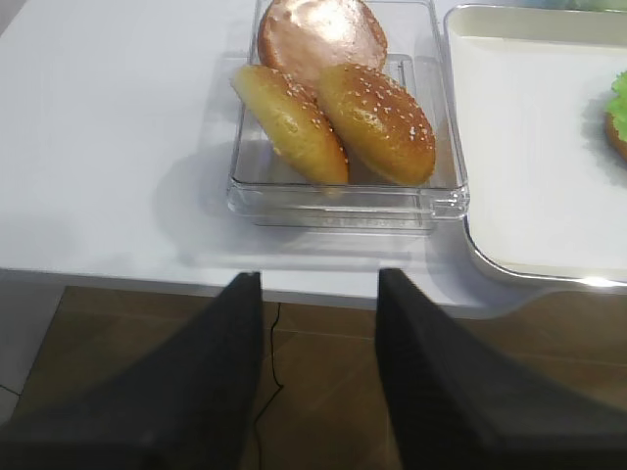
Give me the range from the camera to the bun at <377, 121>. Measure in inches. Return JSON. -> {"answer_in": 11.0}
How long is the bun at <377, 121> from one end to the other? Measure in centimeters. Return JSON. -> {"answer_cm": 9.4}
